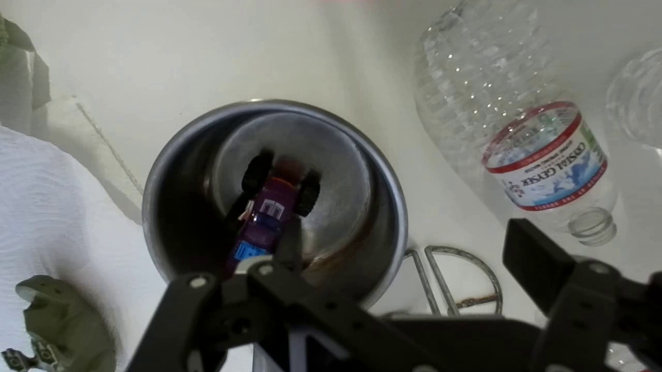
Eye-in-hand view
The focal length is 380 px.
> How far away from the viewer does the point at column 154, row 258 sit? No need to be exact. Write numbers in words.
Twenty-three centimetres
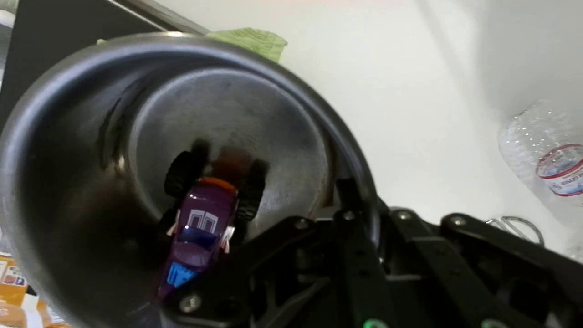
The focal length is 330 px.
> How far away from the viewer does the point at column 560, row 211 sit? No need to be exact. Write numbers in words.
Fifty-one centimetres
